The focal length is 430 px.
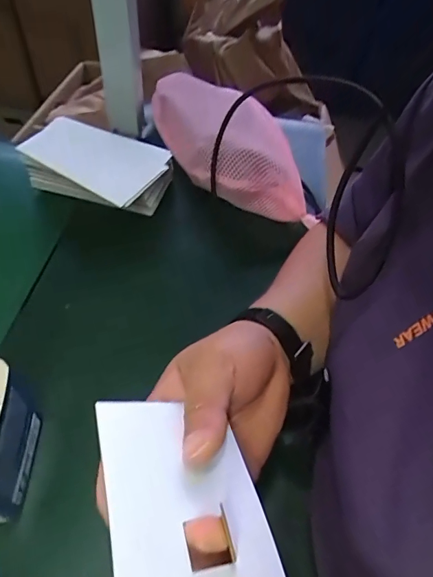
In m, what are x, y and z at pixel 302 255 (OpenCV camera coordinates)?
(0.080, -0.030, 0.401)

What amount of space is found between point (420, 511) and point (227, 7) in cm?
97.2

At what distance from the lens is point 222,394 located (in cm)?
23.2

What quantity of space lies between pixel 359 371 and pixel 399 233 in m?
0.09

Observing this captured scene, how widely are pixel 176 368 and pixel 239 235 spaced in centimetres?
26.2

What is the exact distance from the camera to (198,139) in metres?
0.50

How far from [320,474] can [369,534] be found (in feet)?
0.15

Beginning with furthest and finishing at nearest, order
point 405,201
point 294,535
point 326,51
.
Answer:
point 326,51 > point 294,535 > point 405,201

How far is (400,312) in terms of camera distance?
260 millimetres

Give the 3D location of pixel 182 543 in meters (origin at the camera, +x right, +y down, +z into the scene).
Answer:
(-0.015, 0.113, 0.190)

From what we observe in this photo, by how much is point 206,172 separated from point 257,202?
67 millimetres

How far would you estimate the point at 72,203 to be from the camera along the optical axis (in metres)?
0.51

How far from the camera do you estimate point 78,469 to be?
15.37 inches

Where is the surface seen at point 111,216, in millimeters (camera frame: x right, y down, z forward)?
(-119, -82, 490)

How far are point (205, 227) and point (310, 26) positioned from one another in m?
0.69

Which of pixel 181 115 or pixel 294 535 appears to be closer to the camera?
pixel 294 535

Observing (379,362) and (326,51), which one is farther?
(326,51)

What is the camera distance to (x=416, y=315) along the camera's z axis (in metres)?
0.25

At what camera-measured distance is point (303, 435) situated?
0.30m

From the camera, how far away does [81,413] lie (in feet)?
1.38

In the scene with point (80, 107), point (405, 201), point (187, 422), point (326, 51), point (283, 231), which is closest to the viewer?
point (187, 422)

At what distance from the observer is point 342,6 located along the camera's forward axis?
0.99 meters

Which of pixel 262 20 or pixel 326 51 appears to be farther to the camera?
pixel 326 51
